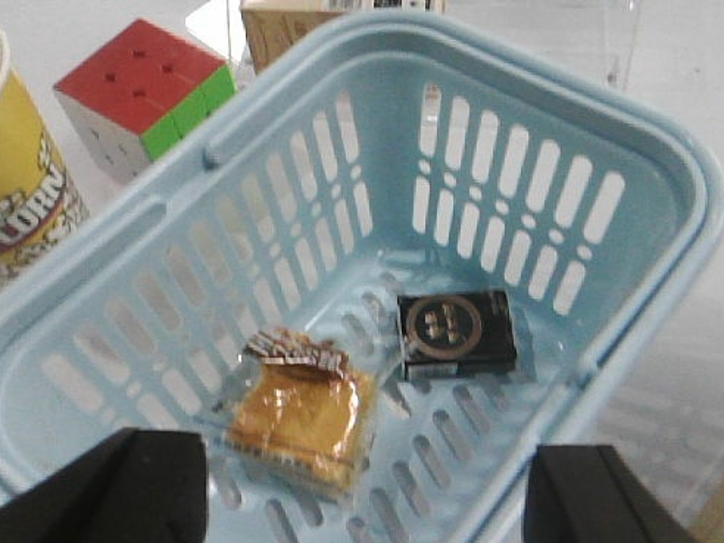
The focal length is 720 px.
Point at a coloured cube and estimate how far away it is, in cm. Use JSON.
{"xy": [149, 84], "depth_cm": 50.0}
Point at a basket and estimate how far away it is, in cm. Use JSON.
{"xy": [408, 155], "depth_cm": 45.4}
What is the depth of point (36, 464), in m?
0.289
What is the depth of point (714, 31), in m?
0.631
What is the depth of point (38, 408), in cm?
32.6
